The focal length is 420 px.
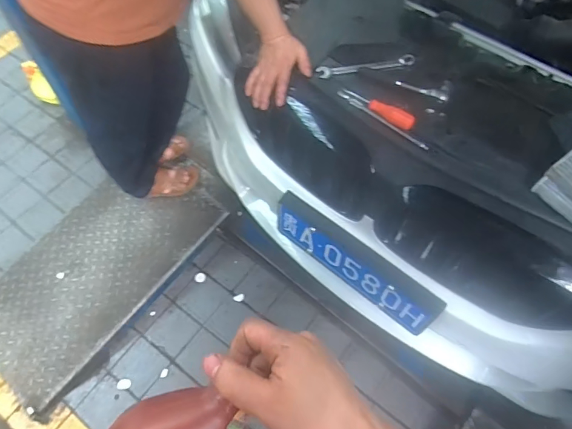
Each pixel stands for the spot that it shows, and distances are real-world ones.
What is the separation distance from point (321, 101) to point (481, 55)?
0.37 metres

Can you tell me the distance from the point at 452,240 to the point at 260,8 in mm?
615

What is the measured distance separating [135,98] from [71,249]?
769 millimetres

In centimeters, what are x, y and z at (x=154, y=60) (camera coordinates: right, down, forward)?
(-33.6, -39.5, 108.7)

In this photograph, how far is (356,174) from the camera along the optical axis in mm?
897

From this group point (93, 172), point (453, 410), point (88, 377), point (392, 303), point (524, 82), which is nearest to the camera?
point (524, 82)

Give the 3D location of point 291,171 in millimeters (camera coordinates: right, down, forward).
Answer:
(13, -104, 1035)

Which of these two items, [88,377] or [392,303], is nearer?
[392,303]

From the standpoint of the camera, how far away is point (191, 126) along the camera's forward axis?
1.87 meters

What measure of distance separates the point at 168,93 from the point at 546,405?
4.746 feet

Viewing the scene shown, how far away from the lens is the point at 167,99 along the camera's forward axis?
126.1 cm

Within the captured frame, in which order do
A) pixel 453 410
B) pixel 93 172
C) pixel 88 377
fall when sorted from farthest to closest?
pixel 93 172 > pixel 88 377 > pixel 453 410

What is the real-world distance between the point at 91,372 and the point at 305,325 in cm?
75.5

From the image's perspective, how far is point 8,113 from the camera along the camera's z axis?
6.704ft

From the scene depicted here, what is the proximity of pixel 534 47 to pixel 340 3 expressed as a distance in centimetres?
55.8

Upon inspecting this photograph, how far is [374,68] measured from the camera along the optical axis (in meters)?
0.91

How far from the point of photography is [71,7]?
0.84 m

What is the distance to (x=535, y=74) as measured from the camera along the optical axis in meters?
0.90

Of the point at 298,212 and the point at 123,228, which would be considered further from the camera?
the point at 123,228

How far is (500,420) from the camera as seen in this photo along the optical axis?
1216 millimetres

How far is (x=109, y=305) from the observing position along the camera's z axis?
1499 millimetres

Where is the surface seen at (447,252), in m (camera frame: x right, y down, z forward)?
(0.333, 0.078, 0.876)

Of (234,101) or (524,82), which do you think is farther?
(234,101)
